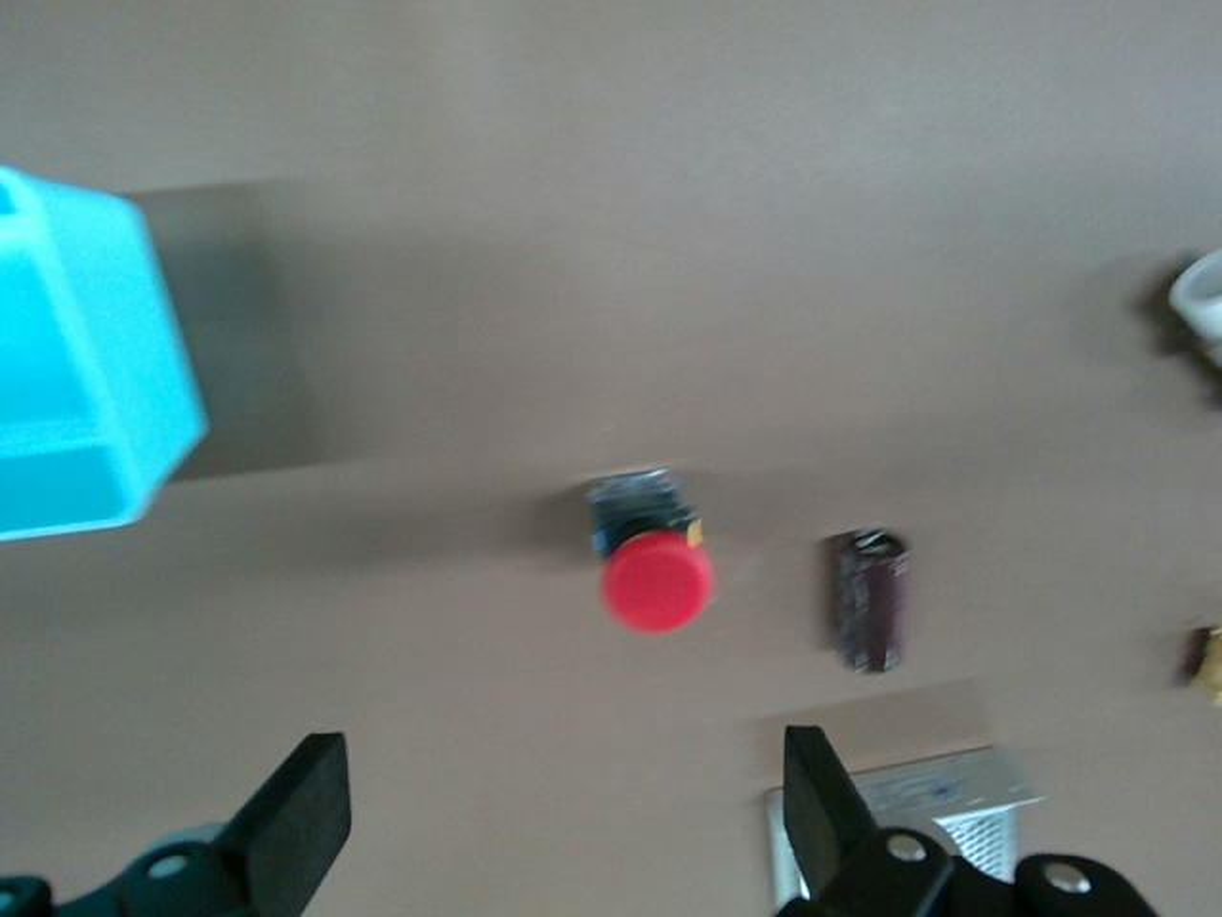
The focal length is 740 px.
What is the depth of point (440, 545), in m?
0.328
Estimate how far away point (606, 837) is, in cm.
39.5
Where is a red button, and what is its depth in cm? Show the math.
Position in the image: (659, 577)
Opposite edges: (602, 581), (713, 581)
Size in pixels = 713 - 602 = 111 px
Physical size ≈ 3.9 cm
Depth = focal length · physical size / size in pixels = 740 · 3.9 / 111 = 26.0 cm
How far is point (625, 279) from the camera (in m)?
0.297
